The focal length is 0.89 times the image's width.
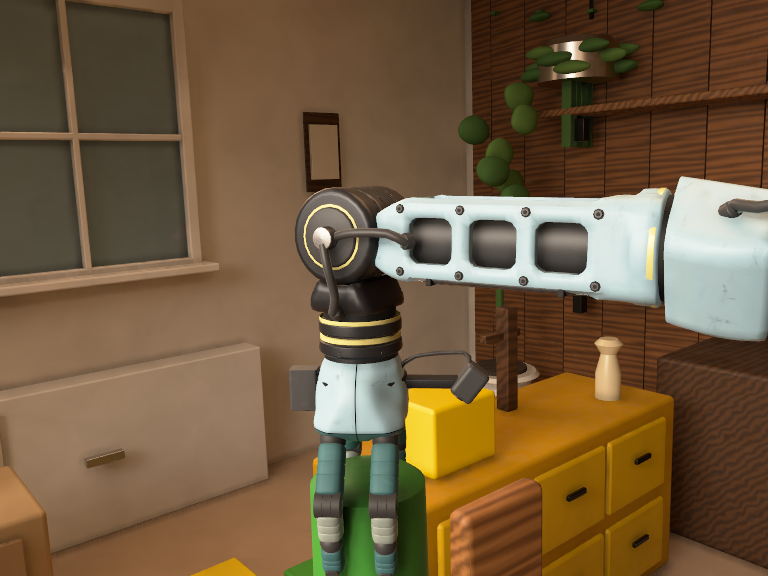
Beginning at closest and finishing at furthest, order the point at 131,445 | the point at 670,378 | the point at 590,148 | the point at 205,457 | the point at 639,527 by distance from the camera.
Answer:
the point at 639,527, the point at 670,378, the point at 131,445, the point at 205,457, the point at 590,148

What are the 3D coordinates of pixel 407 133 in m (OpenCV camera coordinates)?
(0.151, -0.992, 4.394)

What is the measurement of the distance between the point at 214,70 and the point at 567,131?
190.3 cm

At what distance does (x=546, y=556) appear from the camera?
225.6 centimetres

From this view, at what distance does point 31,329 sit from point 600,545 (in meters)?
2.552

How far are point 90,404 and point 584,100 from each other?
298.7 centimetres

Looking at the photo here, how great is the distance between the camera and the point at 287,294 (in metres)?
3.933

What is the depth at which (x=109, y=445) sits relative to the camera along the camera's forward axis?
3180mm

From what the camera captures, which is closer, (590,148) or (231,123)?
(231,123)

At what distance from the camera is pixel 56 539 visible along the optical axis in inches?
120.81

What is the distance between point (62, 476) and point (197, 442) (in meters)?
0.642

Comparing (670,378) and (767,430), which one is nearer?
(767,430)

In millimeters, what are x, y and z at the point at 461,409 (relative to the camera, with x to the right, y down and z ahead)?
(234, 367, 2065)

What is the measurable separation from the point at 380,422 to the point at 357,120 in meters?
3.832

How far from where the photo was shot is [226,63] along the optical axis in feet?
11.659

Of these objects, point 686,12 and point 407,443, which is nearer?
point 407,443

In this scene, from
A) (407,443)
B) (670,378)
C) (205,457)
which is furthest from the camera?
(205,457)

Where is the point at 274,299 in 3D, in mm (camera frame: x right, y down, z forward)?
(-621, 65, 3881)

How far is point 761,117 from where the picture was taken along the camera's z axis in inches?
126.46

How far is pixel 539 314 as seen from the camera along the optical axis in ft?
14.295

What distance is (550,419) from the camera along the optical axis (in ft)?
8.233

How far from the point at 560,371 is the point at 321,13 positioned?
2.576m

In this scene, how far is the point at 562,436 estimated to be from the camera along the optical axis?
2344 millimetres
